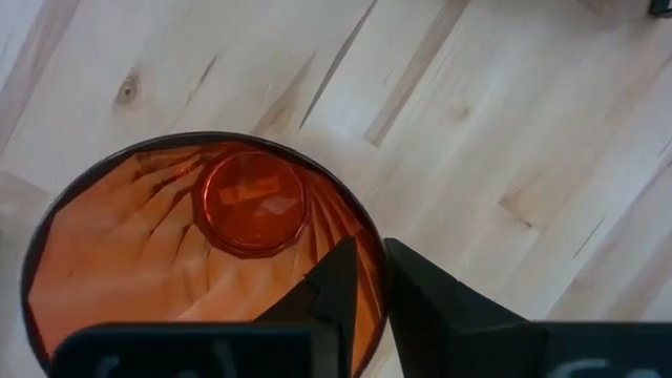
<question>Tell me whether pixel x=421, y=60 is closer to the camera than pixel x=558, y=207.</question>
<answer>yep</answer>
<question>Order pixel x=570, y=313 and pixel x=420, y=312 by distance to the camera: which is closest?</question>
<answer>pixel x=420, y=312</answer>
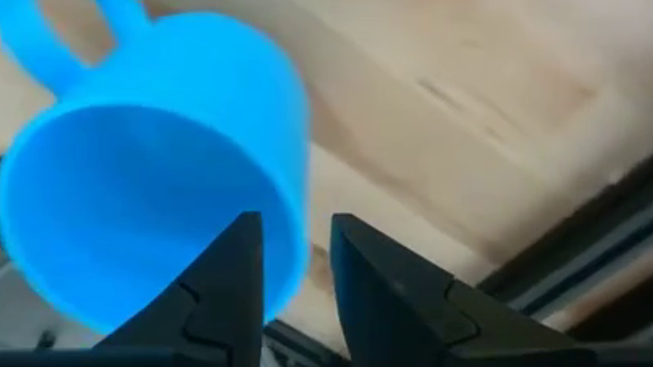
<question>Tell me whether pixel x=478, y=36 is closer to the camera than pixel x=627, y=272.</question>
<answer>yep</answer>
<question>Order pixel x=69, y=262 and pixel x=324, y=18 by distance to the camera: which is closest?</question>
<answer>pixel x=69, y=262</answer>
